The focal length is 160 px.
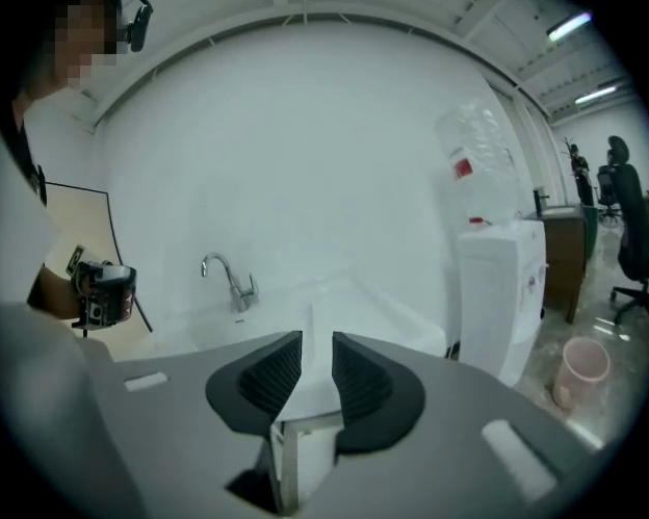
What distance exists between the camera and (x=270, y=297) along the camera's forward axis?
675 mm

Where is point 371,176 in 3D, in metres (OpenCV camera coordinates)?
(0.224, -0.390, 0.670)

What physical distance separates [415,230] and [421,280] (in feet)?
0.854

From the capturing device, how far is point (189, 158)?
0.571 metres

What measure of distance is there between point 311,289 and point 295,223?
297 millimetres

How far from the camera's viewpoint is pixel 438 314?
2.546 ft

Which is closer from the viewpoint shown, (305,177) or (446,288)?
(305,177)

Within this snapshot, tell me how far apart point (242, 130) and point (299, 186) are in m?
0.434

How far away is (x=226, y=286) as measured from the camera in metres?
0.665

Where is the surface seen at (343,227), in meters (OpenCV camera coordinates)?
(0.085, -0.143, 0.684)

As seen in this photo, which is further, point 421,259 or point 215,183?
point 421,259

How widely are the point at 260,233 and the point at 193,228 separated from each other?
356 millimetres

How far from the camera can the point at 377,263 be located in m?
0.715

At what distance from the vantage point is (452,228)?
73.9 centimetres

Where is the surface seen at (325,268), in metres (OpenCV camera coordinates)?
(0.002, 0.042, 0.696)

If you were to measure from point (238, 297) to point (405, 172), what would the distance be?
0.989 m

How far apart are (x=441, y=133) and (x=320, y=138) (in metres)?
0.768

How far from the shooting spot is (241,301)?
628 millimetres

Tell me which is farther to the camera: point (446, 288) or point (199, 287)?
point (446, 288)

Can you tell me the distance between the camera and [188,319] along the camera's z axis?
0.641 m

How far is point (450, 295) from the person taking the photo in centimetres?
77.0
